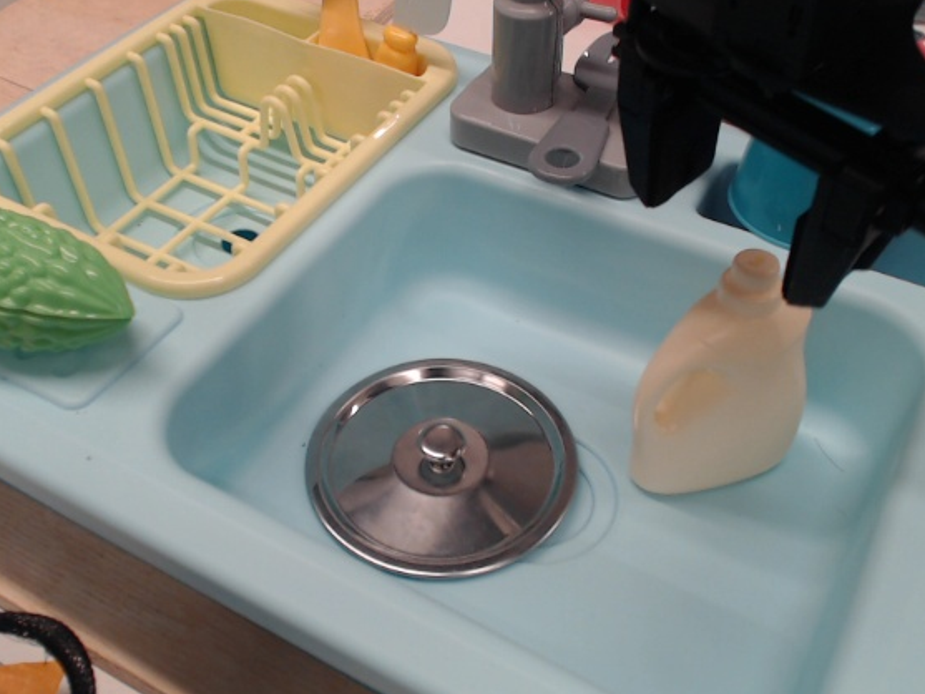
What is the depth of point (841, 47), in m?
0.229
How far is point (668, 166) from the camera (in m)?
0.290
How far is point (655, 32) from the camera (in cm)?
26.5
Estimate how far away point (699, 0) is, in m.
0.250
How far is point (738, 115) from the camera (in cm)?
25.8
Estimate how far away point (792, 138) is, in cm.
24.7
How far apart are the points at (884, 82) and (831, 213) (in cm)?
3.1
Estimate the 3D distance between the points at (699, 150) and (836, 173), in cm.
6.8
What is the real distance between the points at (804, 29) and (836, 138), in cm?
3.3
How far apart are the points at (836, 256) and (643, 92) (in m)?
0.066
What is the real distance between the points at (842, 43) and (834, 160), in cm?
2.7
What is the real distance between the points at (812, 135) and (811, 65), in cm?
2.2
